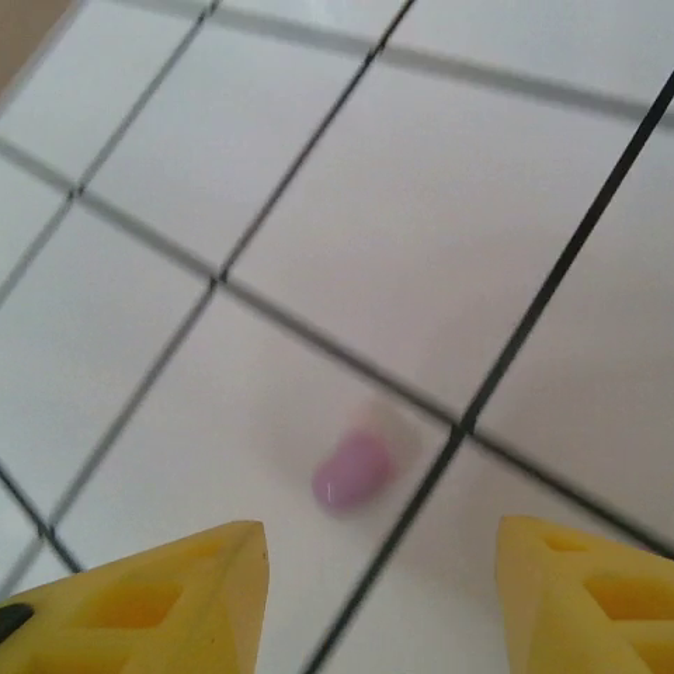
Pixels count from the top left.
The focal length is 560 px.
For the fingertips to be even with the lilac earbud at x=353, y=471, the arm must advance 4.7 cm.
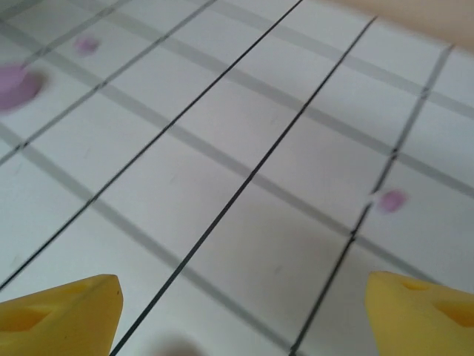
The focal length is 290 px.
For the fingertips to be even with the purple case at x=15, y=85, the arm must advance 23.1 cm.
